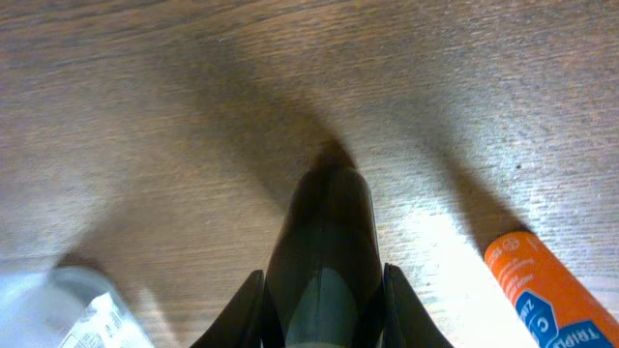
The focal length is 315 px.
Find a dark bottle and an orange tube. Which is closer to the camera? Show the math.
Dark bottle: at (324, 261), depth: about 7.9 cm
Orange tube: at (537, 289), depth: about 12.9 cm
Depths: 7.9 < 12.9
Answer: dark bottle
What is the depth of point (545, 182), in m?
0.14
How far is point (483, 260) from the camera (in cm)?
16.4
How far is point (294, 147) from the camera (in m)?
0.14
